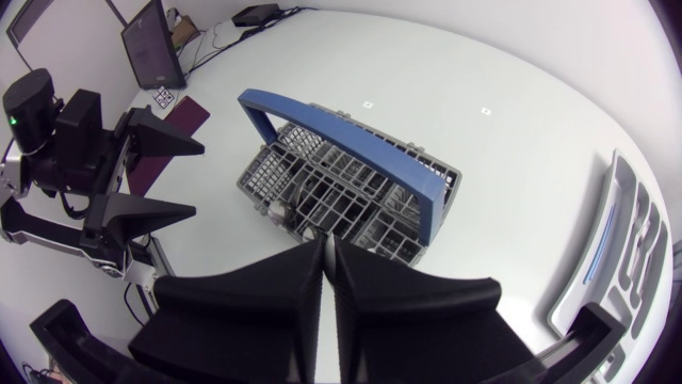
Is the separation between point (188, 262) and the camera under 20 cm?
No.
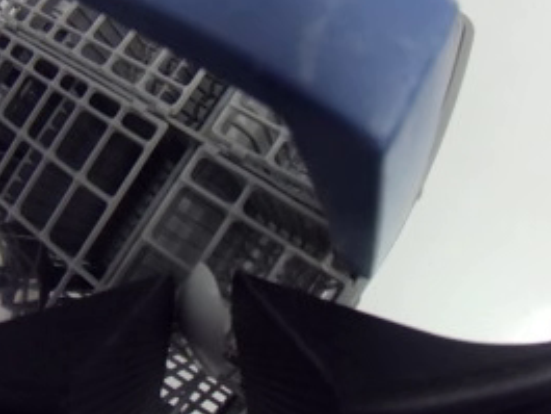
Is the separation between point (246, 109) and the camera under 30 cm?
Yes.
